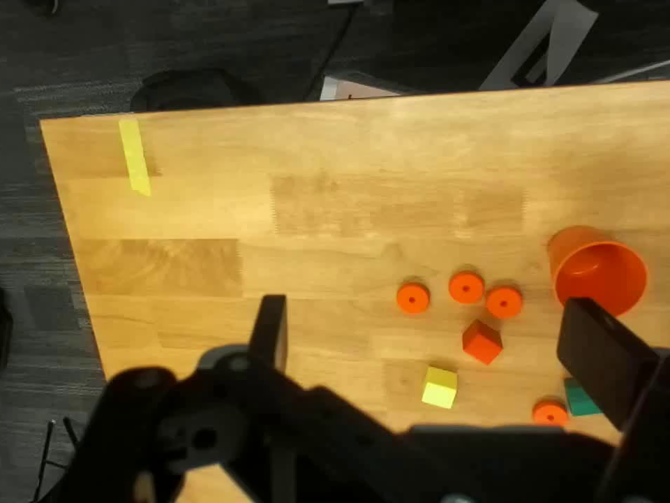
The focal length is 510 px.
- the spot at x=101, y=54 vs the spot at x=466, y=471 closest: the spot at x=466, y=471
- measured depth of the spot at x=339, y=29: 119.4 centimetres
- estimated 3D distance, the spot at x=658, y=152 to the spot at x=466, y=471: 50.8 centimetres
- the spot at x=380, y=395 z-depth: 63.8 centimetres
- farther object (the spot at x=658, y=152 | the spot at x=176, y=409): the spot at x=658, y=152
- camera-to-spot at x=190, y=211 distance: 60.0 centimetres
